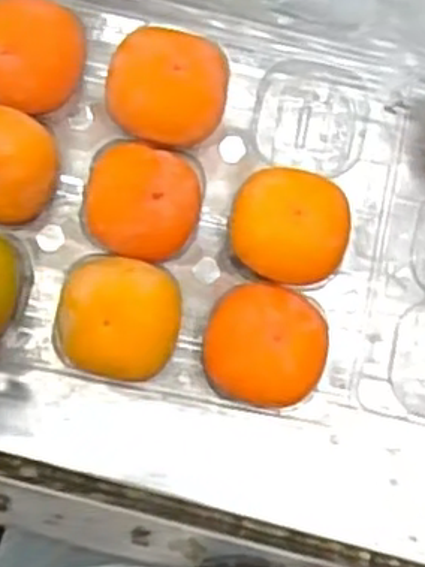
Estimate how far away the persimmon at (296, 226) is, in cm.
42.6
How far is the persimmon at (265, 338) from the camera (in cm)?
41.5
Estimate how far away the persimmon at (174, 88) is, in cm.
42.9
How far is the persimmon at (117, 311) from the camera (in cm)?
41.1
